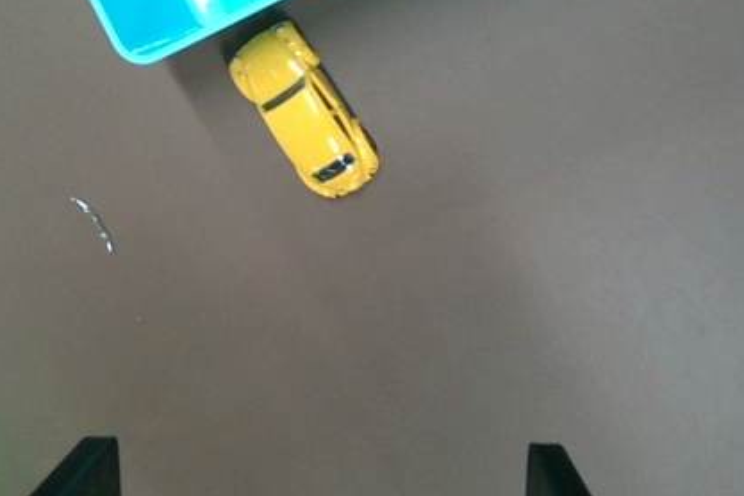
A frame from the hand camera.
The car located at (305, 111) lies at roughly 38.7 cm from the camera.
The longest measurement of the car located at (305, 111) is around 10.8 cm.
A grasp on the car located at (305, 111) requires a jaw opening of about 4.5 cm.
